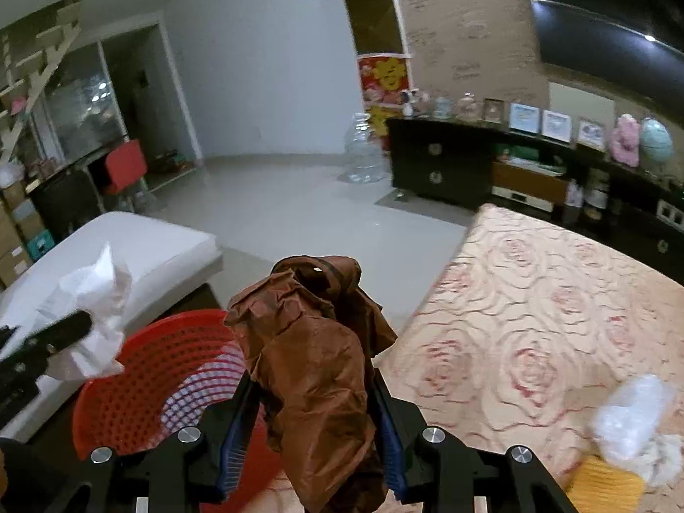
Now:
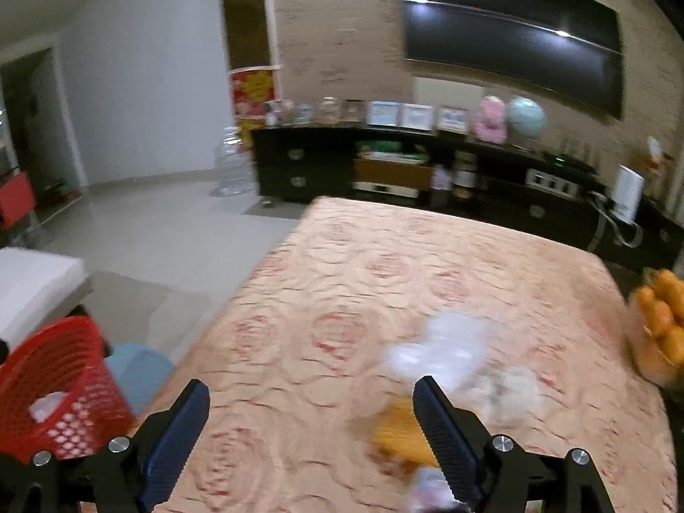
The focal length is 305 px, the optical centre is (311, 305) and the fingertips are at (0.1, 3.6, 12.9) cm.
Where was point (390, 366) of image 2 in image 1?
[594, 426]
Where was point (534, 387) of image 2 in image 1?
[679, 456]
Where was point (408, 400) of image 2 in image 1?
[599, 462]
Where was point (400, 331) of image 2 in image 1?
[585, 379]
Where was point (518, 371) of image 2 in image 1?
[673, 440]
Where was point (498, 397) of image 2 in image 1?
[660, 465]
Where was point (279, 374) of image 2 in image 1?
[478, 416]
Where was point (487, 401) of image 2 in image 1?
[650, 468]
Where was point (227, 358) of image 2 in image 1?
[422, 390]
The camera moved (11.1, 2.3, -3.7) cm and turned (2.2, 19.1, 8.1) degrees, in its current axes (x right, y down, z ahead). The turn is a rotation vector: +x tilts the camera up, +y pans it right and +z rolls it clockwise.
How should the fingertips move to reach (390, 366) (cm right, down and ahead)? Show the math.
In image 1: (594, 426)
Lens distortion: too large to triangulate
Depth by eye ≈ 23.6 cm
Right of the camera ≈ 6.3 cm
Down from the camera ≈ 4.9 cm
Offset = (right, down, depth) − fingertips = (6.3, 4.9, 23.6) − (0.1, 3.6, 12.9) = (6.2, 1.3, 10.7) cm
Between the fingers? no
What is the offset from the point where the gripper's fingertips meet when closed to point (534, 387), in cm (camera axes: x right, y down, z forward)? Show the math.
In image 1: (679, 456)
Lens distortion: too large to triangulate
Depth by eye ≈ 21.7 cm
Right of the camera ≈ 20.6 cm
Down from the camera ≈ 7.5 cm
Offset = (right, down, depth) − fingertips = (20.6, 7.5, 21.7) − (0.1, 3.6, 12.9) = (20.5, 3.9, 8.8) cm
Between the fingers? no
